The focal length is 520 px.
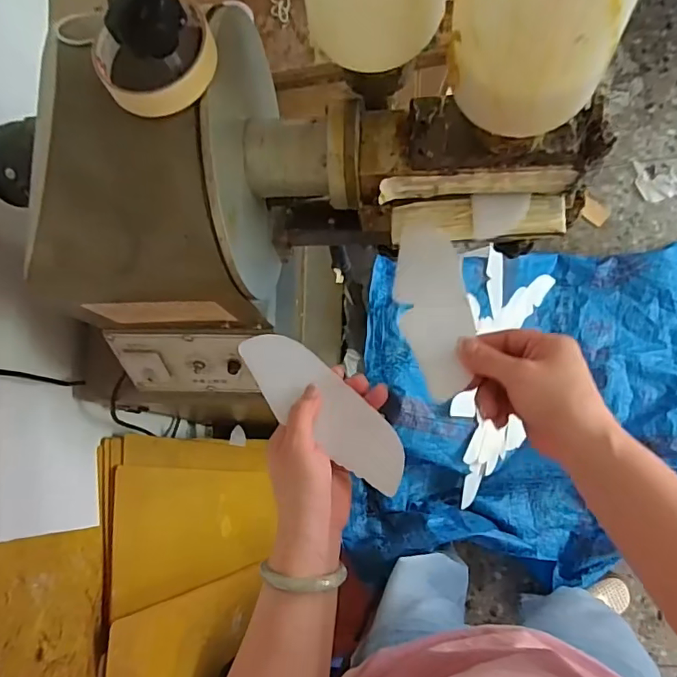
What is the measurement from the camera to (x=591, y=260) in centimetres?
135.5

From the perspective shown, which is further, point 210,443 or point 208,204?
point 210,443

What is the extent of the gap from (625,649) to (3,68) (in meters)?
1.133

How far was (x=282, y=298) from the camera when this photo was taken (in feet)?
2.356

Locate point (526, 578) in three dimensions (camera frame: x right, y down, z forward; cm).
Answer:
(47.9, 61.8, 124.2)

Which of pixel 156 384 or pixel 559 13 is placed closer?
pixel 559 13

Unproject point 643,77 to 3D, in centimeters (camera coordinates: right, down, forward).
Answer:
(79.0, -65.5, 147.2)

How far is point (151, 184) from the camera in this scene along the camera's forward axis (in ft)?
1.329

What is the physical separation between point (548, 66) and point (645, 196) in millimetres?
1273

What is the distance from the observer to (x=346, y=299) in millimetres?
1189

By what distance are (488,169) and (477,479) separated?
2.919 ft

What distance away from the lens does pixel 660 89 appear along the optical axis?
4.779 ft

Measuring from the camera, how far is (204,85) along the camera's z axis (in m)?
0.395

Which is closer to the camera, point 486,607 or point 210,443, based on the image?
point 210,443

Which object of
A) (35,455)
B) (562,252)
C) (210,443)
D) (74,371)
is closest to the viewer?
(35,455)

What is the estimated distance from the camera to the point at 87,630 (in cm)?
70.6

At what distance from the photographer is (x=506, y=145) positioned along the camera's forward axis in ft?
1.411

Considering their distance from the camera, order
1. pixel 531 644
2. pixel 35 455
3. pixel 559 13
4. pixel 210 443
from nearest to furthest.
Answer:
pixel 559 13 → pixel 531 644 → pixel 35 455 → pixel 210 443

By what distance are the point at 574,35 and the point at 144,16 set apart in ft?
0.798

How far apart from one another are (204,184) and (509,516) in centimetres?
109.2

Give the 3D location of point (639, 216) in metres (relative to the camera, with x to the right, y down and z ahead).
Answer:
(0.768, -0.295, 1.390)

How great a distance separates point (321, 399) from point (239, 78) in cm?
27.1

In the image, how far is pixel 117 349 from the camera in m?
0.652
